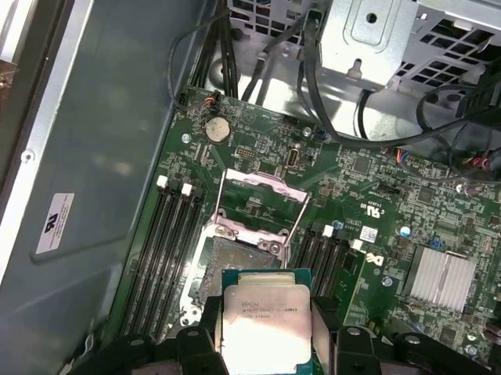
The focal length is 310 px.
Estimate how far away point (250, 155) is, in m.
0.259
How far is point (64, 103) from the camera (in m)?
0.116
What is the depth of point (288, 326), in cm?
15.3
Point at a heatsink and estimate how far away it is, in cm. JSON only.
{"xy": [441, 276], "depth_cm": 24.4}
